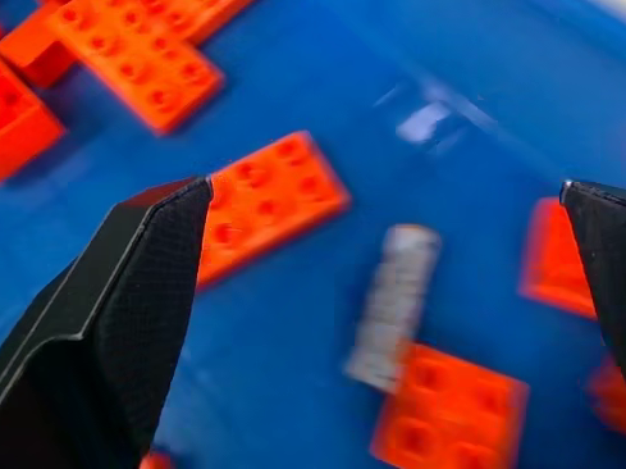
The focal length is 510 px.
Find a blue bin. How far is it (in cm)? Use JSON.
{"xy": [366, 55], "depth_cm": 19.4}
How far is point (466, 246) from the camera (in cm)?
15.7
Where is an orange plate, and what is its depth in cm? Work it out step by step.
Pixel: (155, 72)
Endpoints: (105, 83), (162, 24)
Size in the image = √((162 - 105)² + (83 - 24)²) = 82 px
True size ≈ 3.2 cm
Distance = focal length · true size / size in the image = 510 · 3.2 / 82 = 19.9 cm
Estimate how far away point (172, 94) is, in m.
0.181
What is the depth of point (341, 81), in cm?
18.9
